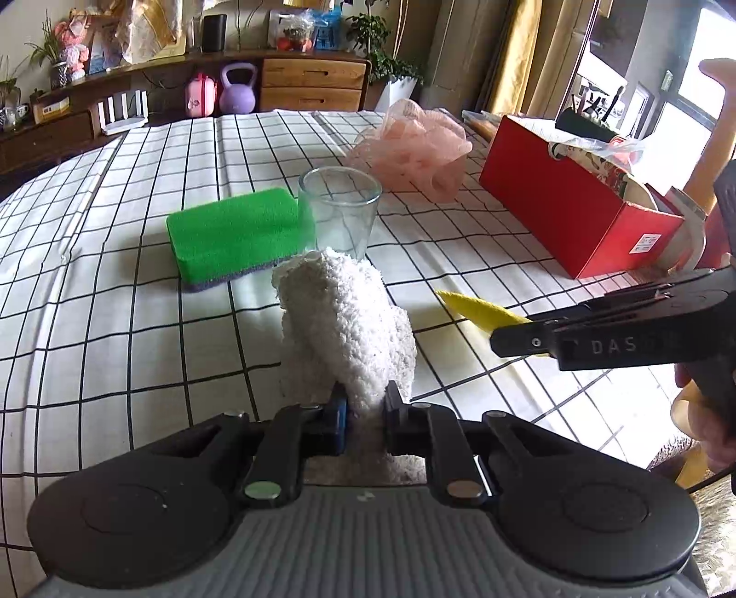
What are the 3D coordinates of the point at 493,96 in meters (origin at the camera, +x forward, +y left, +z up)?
(1.376, -0.630, 1.021)

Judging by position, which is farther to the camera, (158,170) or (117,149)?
(117,149)

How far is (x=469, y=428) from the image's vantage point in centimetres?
8.6

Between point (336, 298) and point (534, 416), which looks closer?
point (336, 298)

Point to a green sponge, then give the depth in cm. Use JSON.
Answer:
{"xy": [235, 235], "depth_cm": 22.5}

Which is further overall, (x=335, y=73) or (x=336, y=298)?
(x=335, y=73)

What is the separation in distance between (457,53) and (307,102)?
31.72 inches

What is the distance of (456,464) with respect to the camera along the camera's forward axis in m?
0.06

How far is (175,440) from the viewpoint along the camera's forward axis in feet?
0.23

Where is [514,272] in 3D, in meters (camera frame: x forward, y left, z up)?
(0.304, -0.141, 0.031)

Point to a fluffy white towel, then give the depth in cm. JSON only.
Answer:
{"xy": [350, 327], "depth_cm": 12.7}

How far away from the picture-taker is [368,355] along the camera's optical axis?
0.407 feet

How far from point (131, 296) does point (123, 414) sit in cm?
9.3

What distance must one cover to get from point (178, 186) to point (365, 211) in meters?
0.24

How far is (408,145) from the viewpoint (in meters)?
0.32

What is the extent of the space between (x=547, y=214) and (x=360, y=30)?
1597mm

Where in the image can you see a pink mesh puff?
(414, 147)

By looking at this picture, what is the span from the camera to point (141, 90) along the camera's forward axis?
115.2 centimetres

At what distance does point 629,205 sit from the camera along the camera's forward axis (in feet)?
0.80

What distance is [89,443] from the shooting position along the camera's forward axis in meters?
0.14
